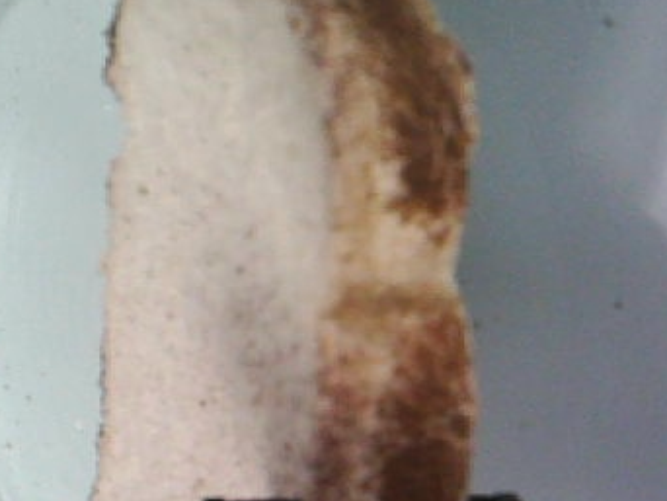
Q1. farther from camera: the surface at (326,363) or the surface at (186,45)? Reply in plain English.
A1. Looking at the surface at (326,363) and the surface at (186,45), the one further back is the surface at (186,45).

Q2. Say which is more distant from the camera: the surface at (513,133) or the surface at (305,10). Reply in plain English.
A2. Of the surface at (513,133) and the surface at (305,10), the one with the larger depth is the surface at (513,133).

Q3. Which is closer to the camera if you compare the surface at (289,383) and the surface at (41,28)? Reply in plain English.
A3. Measured from the camera, the closer of the surface at (289,383) and the surface at (41,28) is the surface at (289,383).

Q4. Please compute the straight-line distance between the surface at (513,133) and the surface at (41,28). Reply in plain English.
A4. In the real scene, the surface at (513,133) and the surface at (41,28) are separated by 128 mm, point to point.

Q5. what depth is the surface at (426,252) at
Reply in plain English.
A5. The camera is separated from the surface at (426,252) by 102 mm.

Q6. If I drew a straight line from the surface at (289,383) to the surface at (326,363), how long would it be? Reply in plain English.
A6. A straight line from the surface at (289,383) to the surface at (326,363) would be 15 mm long.

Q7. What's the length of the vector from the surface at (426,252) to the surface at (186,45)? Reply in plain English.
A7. Going straight from the surface at (426,252) to the surface at (186,45) covers 55 mm.

